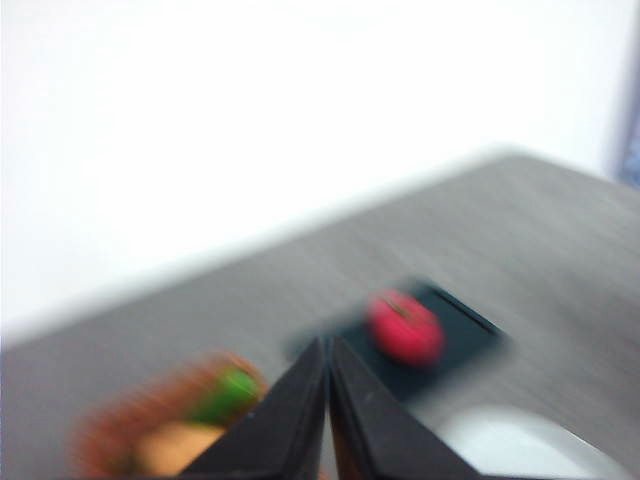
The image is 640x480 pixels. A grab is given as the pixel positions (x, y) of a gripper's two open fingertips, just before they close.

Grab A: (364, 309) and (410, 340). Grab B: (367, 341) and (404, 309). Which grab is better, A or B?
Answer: B

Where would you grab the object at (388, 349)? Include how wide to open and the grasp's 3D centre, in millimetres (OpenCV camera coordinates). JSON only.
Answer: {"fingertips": [[375, 344], [435, 331]], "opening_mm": 85, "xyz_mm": [104, 129, 603]}

